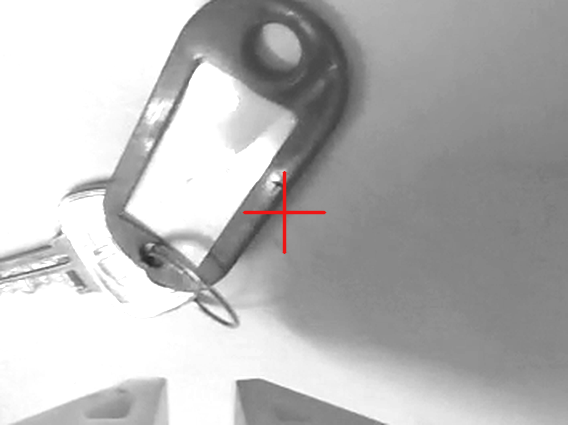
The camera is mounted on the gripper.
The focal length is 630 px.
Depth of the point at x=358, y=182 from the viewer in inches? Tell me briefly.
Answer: The point at x=358, y=182 sits about 3.2 inches away.
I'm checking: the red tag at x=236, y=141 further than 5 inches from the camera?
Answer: No.
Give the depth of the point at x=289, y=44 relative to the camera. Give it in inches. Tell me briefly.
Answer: Approximately 2.9 inches.
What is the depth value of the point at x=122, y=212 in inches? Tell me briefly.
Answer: It's 3.7 inches away.
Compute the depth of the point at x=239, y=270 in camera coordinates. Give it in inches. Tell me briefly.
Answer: Estimated at 3.8 inches.
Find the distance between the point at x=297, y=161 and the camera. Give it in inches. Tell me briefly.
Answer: About 3.1 inches.
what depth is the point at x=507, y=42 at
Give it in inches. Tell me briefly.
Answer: Approximately 2.6 inches.
